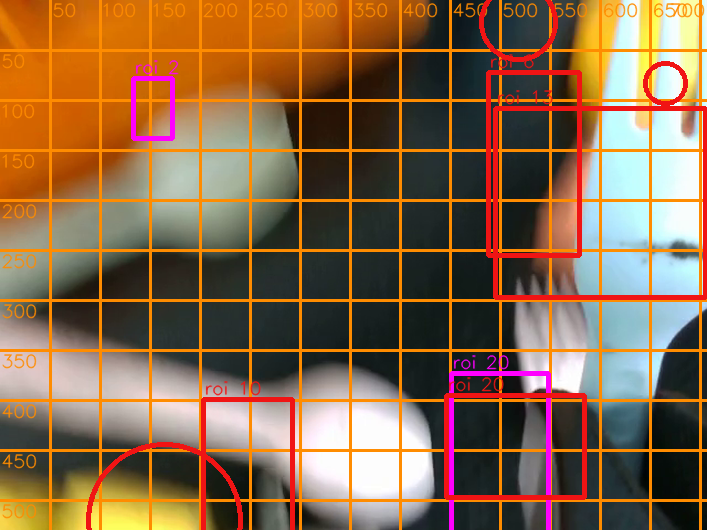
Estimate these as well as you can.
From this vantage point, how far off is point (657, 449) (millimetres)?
~106 mm
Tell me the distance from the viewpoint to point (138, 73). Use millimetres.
~192 mm
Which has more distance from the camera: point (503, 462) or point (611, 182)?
Point (503, 462)
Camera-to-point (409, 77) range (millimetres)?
~256 mm
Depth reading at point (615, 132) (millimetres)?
~110 mm
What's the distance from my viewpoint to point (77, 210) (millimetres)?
~218 mm
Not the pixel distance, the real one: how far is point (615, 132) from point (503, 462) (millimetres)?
~142 mm
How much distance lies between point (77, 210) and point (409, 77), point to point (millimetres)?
~130 mm
